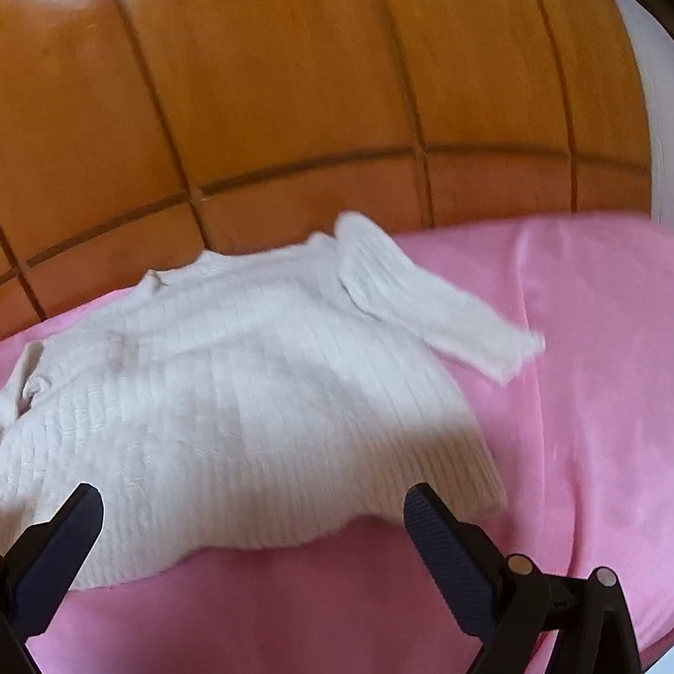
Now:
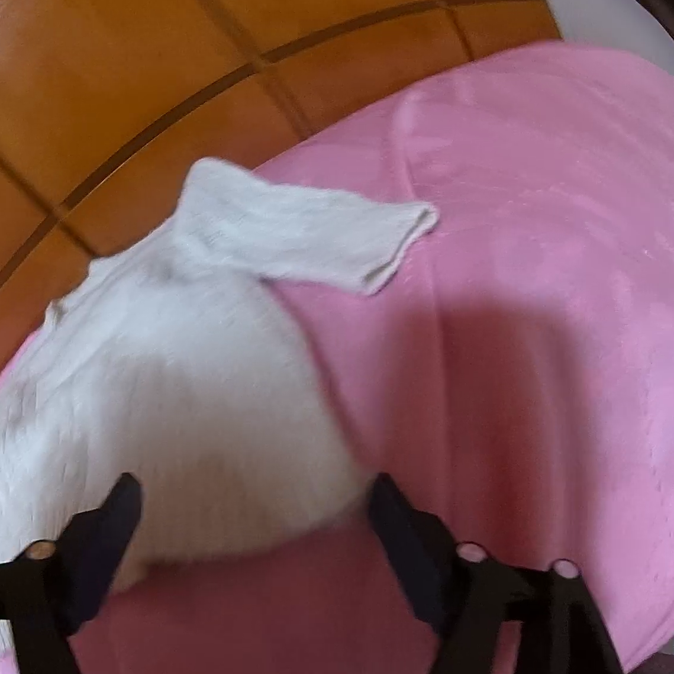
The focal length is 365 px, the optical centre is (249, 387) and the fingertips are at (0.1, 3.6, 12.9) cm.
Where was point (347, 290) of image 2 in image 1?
[488, 376]
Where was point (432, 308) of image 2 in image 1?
[539, 410]
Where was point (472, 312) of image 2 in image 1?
[560, 420]
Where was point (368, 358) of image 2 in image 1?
[503, 429]
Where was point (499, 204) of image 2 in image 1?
[580, 351]
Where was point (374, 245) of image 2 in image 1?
[506, 352]
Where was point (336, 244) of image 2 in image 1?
[479, 340]
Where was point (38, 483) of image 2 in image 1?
[150, 431]
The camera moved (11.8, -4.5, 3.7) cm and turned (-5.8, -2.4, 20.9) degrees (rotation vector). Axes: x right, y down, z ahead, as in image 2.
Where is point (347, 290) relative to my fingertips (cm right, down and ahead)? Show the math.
In image 1: (488, 376)
Lens distortion: too large to triangulate
Estimated depth ≈ 19.1 cm
Right of the camera ≈ 5.4 cm
Down from the camera ≈ -5.3 cm
Offset = (right, down, depth) - fingertips = (5.4, -5.3, 19.1) - (0.1, 3.6, 12.9) = (5.3, -8.9, 6.2) cm
Between the fingers? no
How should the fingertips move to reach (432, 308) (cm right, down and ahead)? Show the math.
In image 1: (539, 410)
Lens distortion: too large to triangulate
Estimated depth ≈ 15.6 cm
Right of the camera ≈ 8.7 cm
Down from the camera ≈ -3.8 cm
Offset = (right, down, depth) - fingertips = (8.7, -3.8, 15.6) - (0.1, 3.6, 12.9) = (8.6, -7.4, 2.7) cm
Between the fingers? no
